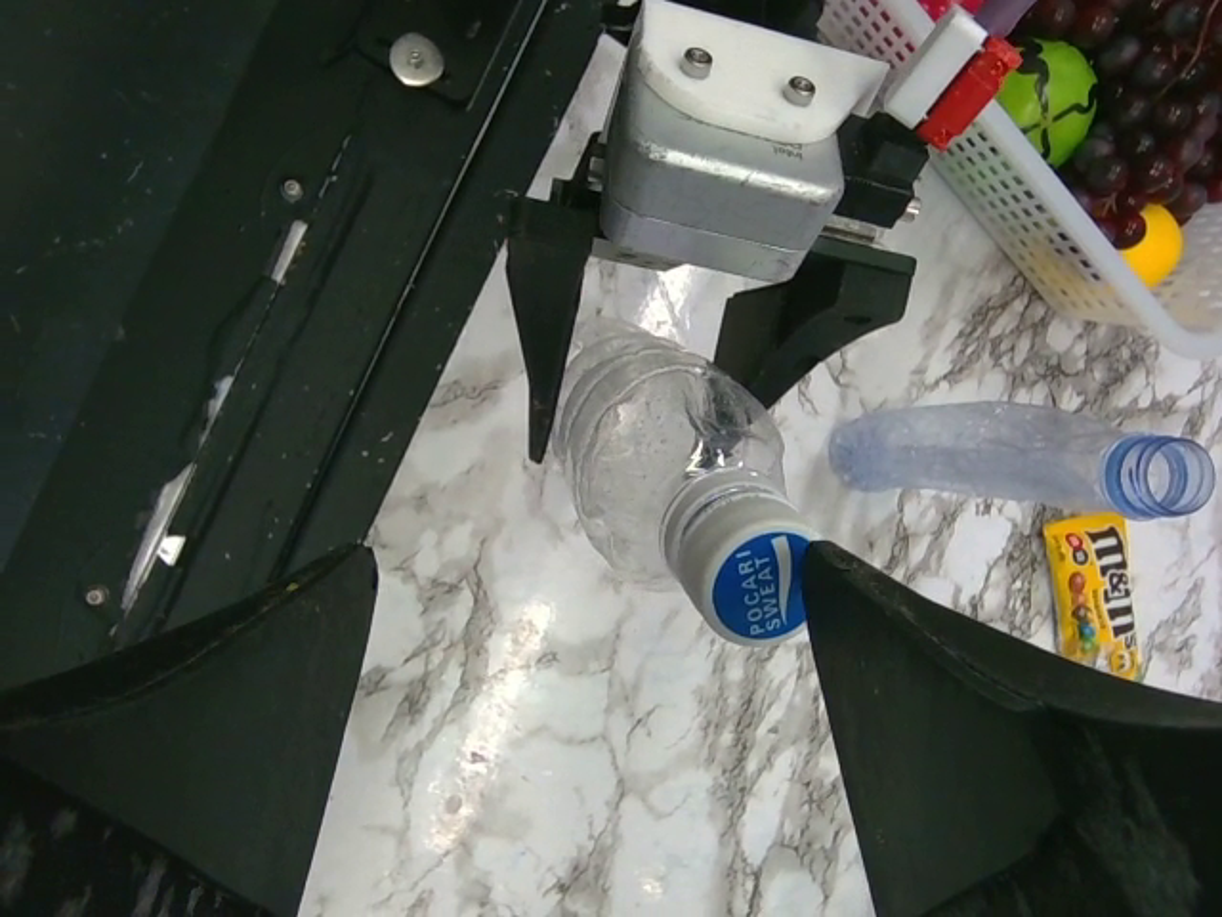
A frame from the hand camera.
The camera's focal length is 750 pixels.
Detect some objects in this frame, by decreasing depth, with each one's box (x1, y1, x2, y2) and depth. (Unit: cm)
1. yellow candy packet: [1044, 514, 1142, 680]; 49.2 cm
2. yellow ball: [1119, 204, 1184, 288]; 43.3 cm
3. white plastic basket: [821, 0, 1222, 357]; 42.4 cm
4. dark grape bunch: [1016, 0, 1222, 248]; 41.1 cm
5. green ball: [997, 40, 1098, 166]; 40.4 cm

